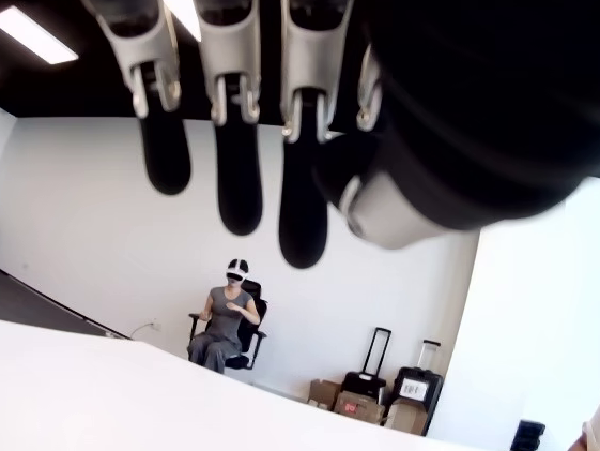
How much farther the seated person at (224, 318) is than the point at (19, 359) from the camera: 3.59 m.
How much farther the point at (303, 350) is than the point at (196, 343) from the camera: 0.71 m.
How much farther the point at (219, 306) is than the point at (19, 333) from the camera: 3.51 m.
